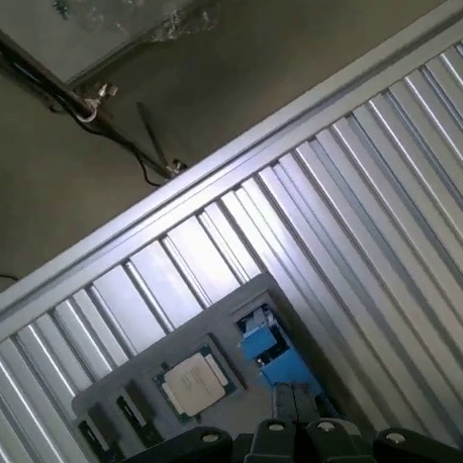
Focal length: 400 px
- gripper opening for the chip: 1.9 inches
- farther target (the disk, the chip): the chip
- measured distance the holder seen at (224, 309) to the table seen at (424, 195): 8.0 inches
